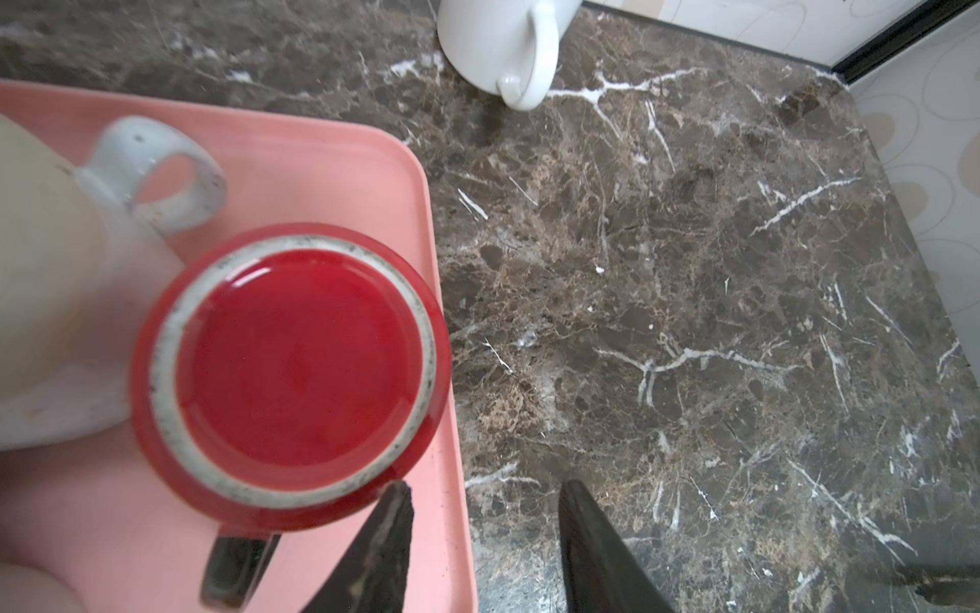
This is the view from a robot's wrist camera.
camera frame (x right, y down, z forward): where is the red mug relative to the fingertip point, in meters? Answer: (-0.054, -0.034, 0.001)
